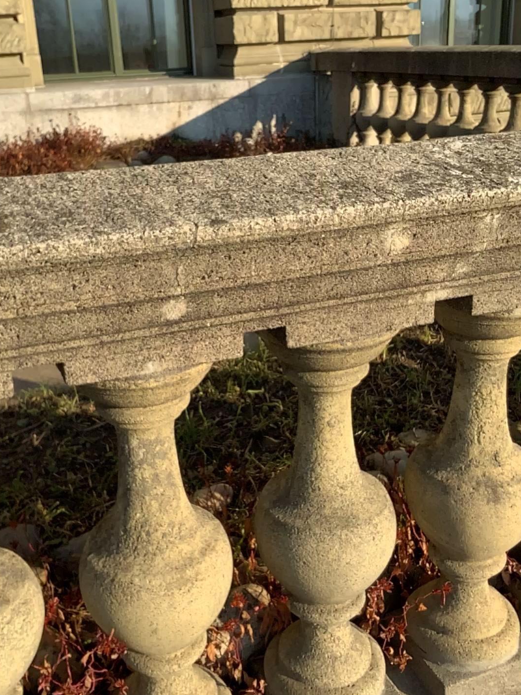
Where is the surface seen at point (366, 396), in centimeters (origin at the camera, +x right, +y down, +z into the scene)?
(27, 13, 205)

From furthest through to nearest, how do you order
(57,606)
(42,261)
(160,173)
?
1. (57,606)
2. (160,173)
3. (42,261)

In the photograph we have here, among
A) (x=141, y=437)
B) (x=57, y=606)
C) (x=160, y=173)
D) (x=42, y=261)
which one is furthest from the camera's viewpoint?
(x=57, y=606)

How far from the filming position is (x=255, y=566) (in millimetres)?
1310

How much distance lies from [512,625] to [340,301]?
72 centimetres

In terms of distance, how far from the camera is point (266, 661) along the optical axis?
1.22 meters

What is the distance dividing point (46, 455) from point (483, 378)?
3.59 ft

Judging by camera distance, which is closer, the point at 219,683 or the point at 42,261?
the point at 42,261

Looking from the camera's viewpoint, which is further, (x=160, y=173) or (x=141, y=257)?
(x=160, y=173)

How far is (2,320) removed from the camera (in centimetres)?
73

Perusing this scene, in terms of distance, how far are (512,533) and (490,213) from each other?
0.54m

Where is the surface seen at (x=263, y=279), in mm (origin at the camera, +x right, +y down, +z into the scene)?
(2, -70, 809)

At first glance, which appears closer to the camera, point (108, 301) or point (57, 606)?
point (108, 301)

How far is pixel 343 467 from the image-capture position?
1.11 m

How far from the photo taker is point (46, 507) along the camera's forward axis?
1.62 meters

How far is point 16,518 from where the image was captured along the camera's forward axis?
5.20 ft

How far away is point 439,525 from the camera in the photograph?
1.18m

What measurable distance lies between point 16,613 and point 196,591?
0.72 ft

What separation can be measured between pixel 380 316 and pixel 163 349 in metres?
0.27

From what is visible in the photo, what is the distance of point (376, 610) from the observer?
4.29 feet

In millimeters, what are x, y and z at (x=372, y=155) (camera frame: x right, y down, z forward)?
(127, -217, 887)

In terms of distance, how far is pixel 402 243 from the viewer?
0.84 meters

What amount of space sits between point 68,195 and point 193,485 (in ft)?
3.40
